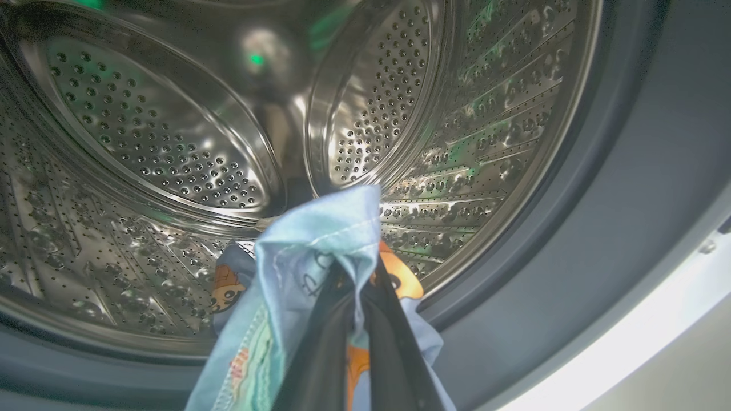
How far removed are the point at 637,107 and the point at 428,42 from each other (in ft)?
1.084

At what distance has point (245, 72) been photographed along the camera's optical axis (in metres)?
0.316

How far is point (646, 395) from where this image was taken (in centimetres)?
18.4

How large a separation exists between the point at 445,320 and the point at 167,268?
0.322 metres

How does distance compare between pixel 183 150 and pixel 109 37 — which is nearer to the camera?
pixel 109 37

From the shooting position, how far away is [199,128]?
0.347 meters

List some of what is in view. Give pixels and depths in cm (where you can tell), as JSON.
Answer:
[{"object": "blue printed clothes", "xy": [311, 252]}, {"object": "steel drum", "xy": [171, 142], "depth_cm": 34.8}]

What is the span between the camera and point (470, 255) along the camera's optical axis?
0.713 ft

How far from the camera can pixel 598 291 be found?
14.2 centimetres

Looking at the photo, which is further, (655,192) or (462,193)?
(462,193)

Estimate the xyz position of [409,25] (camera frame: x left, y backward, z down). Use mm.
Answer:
(-58, -361, -256)

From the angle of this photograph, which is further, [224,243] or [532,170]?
[224,243]

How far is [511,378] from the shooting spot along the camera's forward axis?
0.157 metres

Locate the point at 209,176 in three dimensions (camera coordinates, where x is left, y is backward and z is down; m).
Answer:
(0.222, -0.389, -0.061)

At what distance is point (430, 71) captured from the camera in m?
0.409

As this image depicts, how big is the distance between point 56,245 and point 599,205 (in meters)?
0.418

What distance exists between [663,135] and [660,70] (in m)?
0.027

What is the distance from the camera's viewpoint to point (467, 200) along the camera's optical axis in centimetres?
35.6
